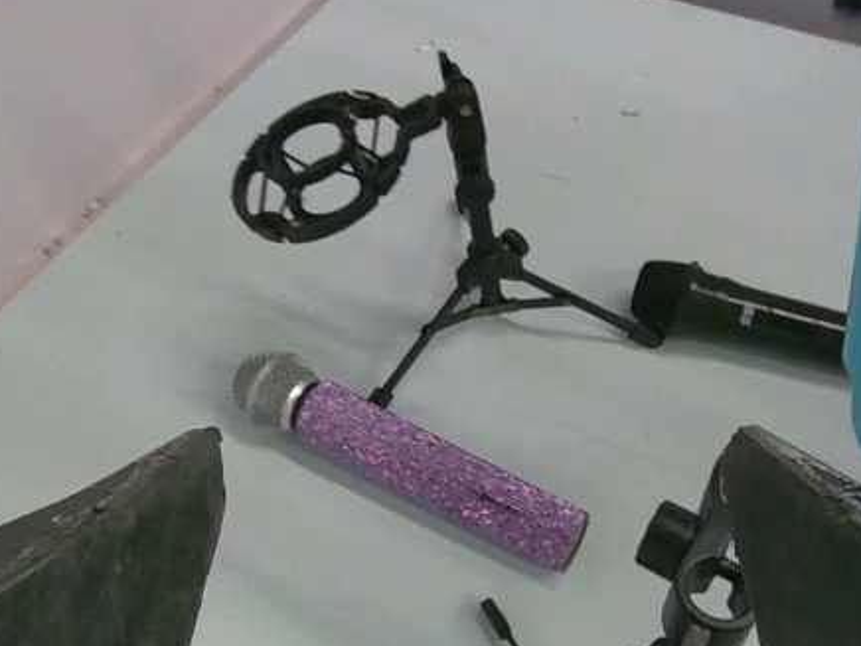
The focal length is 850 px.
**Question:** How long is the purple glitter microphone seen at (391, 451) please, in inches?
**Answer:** 9.3 inches

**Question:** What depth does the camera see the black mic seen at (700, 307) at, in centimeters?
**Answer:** 53.1 centimeters

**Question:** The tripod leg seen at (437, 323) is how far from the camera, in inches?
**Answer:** 21.6 inches

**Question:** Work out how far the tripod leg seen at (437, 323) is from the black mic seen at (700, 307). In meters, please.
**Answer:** 0.166 meters

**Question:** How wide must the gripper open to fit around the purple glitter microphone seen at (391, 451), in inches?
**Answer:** 1.5 inches

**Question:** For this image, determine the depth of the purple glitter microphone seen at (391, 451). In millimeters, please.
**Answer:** 501 millimeters

